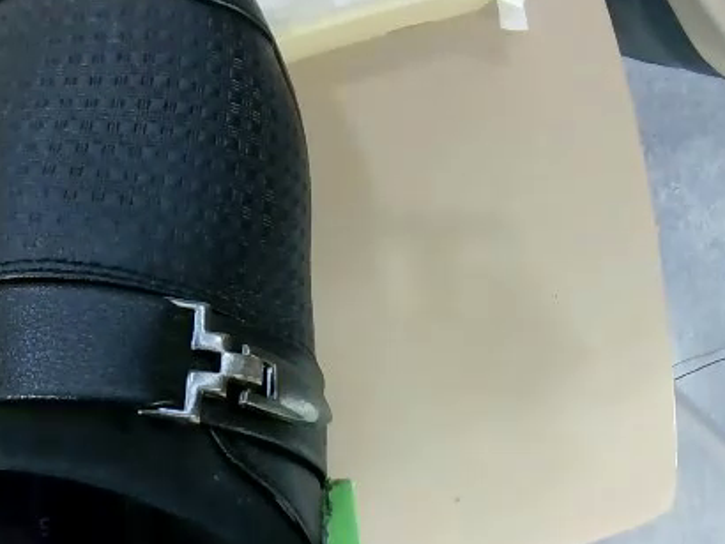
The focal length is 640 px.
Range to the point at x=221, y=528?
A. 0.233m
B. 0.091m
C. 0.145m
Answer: B
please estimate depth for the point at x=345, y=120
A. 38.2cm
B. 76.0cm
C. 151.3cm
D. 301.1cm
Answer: A
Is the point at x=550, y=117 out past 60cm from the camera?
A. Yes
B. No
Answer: B
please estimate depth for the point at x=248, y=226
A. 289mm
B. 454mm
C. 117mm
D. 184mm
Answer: C
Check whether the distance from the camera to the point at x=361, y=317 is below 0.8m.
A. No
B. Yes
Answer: B
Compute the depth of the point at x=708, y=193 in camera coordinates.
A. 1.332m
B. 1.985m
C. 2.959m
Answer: A
